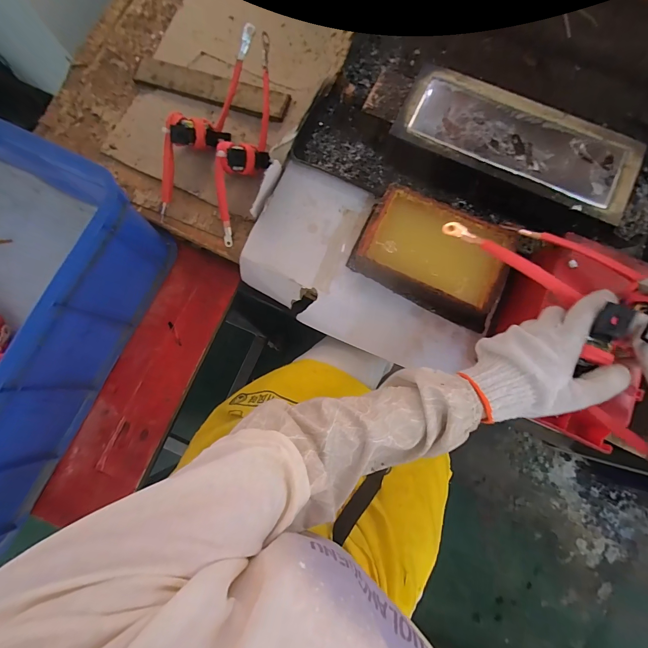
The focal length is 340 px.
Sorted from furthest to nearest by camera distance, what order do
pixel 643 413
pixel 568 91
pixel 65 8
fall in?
pixel 65 8 → pixel 568 91 → pixel 643 413

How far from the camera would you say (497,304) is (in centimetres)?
53.3

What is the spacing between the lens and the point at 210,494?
0.211 m

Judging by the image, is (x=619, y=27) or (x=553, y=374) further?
(x=619, y=27)

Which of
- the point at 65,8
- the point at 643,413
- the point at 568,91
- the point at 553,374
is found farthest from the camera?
the point at 65,8

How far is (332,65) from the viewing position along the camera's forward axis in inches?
22.78

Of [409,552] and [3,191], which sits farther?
[3,191]

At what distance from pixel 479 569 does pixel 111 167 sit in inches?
60.38

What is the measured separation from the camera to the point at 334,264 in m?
0.556

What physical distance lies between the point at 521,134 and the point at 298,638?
24.27 inches

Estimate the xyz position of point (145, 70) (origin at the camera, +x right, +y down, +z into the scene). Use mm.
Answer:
(-338, -481, 648)

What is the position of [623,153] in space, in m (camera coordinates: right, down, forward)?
(0.426, -0.243, 0.487)

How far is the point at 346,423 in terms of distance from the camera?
0.312 m

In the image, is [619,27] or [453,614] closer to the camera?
[619,27]

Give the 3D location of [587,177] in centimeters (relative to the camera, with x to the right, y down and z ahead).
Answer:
(37.4, -20.8, 48.5)

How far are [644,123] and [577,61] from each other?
0.547ft

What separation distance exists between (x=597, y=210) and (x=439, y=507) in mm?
488

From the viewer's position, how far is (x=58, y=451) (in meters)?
0.563

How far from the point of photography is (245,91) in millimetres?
632

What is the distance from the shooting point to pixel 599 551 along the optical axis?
1.160 meters

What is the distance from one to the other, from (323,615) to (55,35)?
5.232 ft

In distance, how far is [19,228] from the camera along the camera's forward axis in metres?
0.644

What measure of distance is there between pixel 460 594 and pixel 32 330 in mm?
1402
